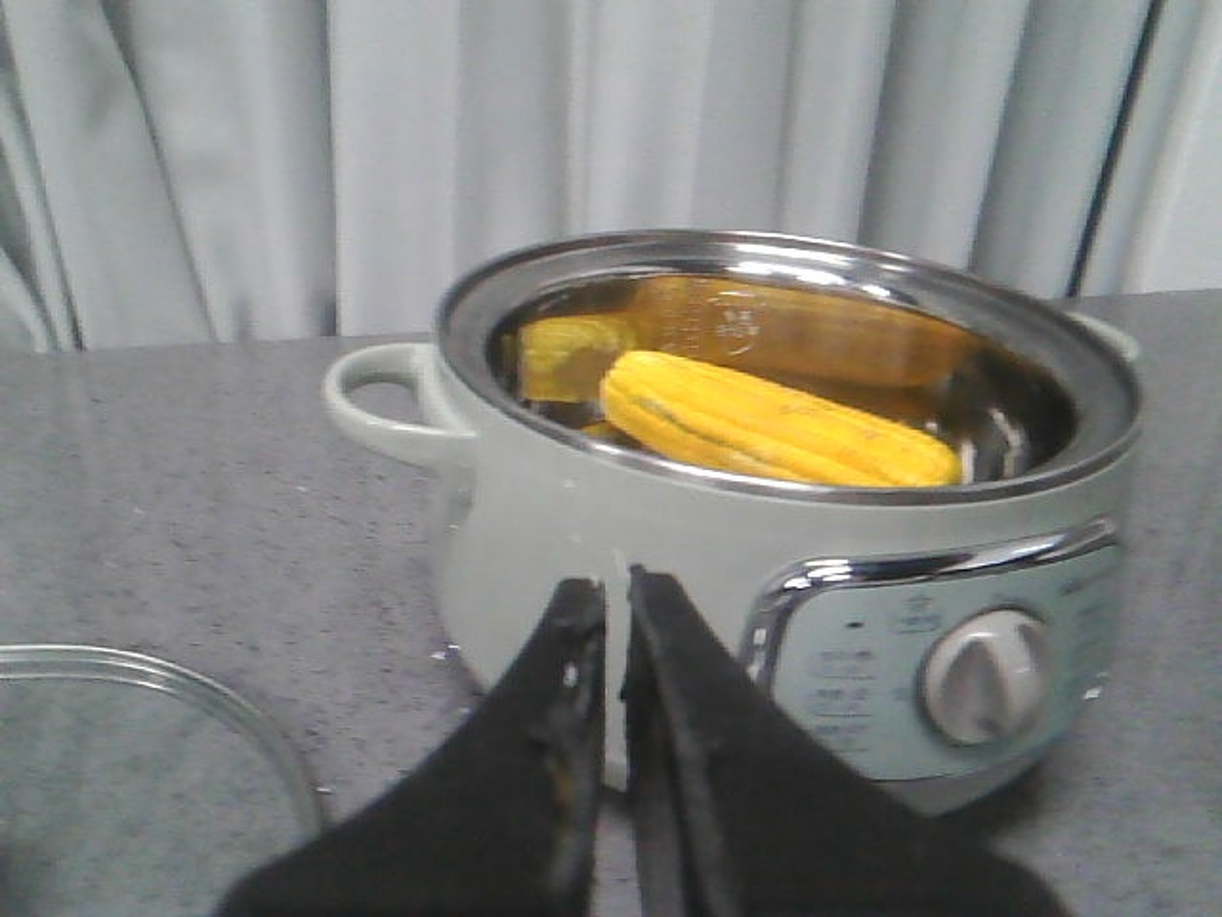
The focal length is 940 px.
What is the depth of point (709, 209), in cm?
67.6
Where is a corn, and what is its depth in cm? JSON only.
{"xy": [697, 411], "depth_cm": 38.9}
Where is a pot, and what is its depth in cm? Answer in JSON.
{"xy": [927, 625], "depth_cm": 24.3}
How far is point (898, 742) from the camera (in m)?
0.256
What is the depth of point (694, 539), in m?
0.245
